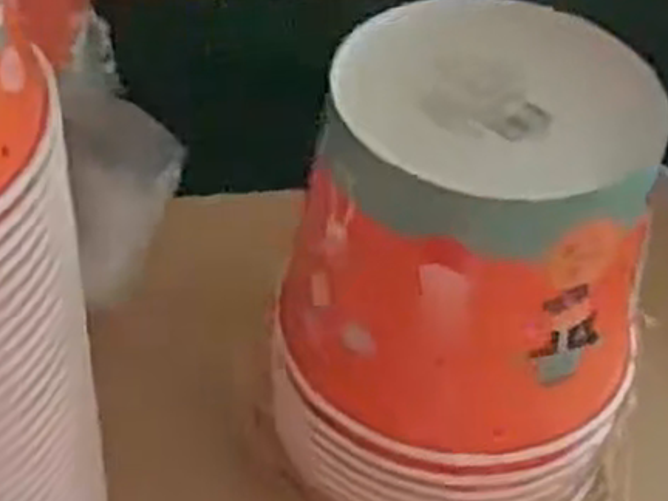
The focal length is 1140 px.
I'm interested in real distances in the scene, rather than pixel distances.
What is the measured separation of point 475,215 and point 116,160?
0.976ft

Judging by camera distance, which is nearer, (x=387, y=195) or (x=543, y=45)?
(x=387, y=195)

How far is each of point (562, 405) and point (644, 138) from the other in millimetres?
117

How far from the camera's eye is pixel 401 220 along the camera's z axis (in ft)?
1.37

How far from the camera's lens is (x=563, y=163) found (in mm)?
426

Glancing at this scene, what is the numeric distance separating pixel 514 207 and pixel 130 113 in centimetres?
34.0

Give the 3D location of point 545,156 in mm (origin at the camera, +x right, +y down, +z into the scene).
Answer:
(78, -35, 428)

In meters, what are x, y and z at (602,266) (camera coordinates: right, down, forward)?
(0.100, 0.006, 0.436)

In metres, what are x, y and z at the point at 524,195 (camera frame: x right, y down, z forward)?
(0.068, -0.020, 0.409)

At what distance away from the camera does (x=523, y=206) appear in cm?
40.8

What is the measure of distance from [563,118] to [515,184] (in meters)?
0.05

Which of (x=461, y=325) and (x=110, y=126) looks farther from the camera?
(x=110, y=126)

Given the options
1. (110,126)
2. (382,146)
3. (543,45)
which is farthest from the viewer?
(110,126)

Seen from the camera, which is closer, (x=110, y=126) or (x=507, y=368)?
(x=507, y=368)

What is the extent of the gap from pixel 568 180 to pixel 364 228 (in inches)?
3.00

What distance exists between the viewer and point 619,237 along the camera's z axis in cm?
43.5

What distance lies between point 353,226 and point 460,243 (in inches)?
1.71

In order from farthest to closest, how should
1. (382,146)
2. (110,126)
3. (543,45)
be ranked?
(110,126) > (543,45) > (382,146)

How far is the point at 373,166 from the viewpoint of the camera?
41.7 cm

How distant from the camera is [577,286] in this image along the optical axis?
431 millimetres

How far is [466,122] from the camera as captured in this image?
0.44 metres

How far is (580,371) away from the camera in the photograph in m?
0.47

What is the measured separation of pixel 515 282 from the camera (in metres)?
0.42
